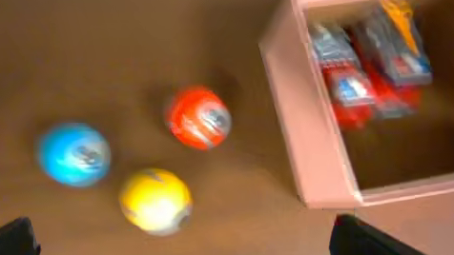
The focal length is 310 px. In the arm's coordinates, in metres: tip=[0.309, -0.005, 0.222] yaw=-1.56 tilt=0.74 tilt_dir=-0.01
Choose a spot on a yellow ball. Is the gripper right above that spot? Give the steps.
Yellow ball: at (154, 201)
Spot straight below the gripper: (180, 220)
Error right in the picture ≈ -0.023 m
Error up in the picture ≈ 0.017 m
Picture right, in the arm's axes = (cos(yaw), sin(yaw)) = (cos(-1.56), sin(-1.56)) = (0.011, -1.000)
Picture up, in the arm's axes = (-sin(yaw), cos(yaw)) = (1.000, 0.011)
Move = error right * picture right + error up * picture up = -0.023 * (0.011, -1.000) + 0.017 * (1.000, 0.011) = (0.017, 0.023) m
Target = tip + move = (0.309, -0.005) + (0.017, 0.023) = (0.326, 0.018) m
Length of the move = sqrt(0.017^2 + 0.023^2) = 0.029 m
Lined up (within 0.02 m)? 0.029 >= 0.02, so no
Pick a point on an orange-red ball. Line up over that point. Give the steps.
Orange-red ball: at (197, 117)
Spot straight below the gripper: (180, 220)
Error right in the picture ≈ 0.015 m
Error up in the picture ≈ 0.095 m
Picture right, in the arm's axes = (cos(yaw), sin(yaw)) = (cos(-1.56), sin(-1.56)) = (0.011, -1.000)
Picture up, in the arm's axes = (-sin(yaw), cos(yaw)) = (1.000, 0.011)
Move = error right * picture right + error up * picture up = 0.015 * (0.011, -1.000) + 0.095 * (1.000, 0.011) = (0.095, -0.014) m
Target = tip + move = (0.309, -0.005) + (0.095, -0.014) = (0.404, -0.019) m
Length of the move = sqrt(0.095^2 + (-0.014)^2) = 0.096 m
Already lined up (within 0.02 m)? 0.096 >= 0.02, so no
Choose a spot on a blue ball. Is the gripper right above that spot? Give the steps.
Blue ball: at (72, 153)
Spot straight below the gripper: (180, 220)
Error right in the picture ≈ -0.098 m
Error up in the picture ≈ 0.058 m
Picture right, in the arm's axes = (cos(yaw), sin(yaw)) = (cos(-1.56), sin(-1.56)) = (0.011, -1.000)
Picture up, in the arm's axes = (-sin(yaw), cos(yaw)) = (1.000, 0.011)
Move = error right * picture right + error up * picture up = -0.098 * (0.011, -1.000) + 0.058 * (1.000, 0.011) = (0.057, 0.099) m
Target = tip + move = (0.309, -0.005) + (0.057, 0.099) = (0.366, 0.094) m
Length of the move = sqrt(0.057^2 + 0.099^2) = 0.114 m
Lined up (within 0.02 m)? 0.114 >= 0.02, so no
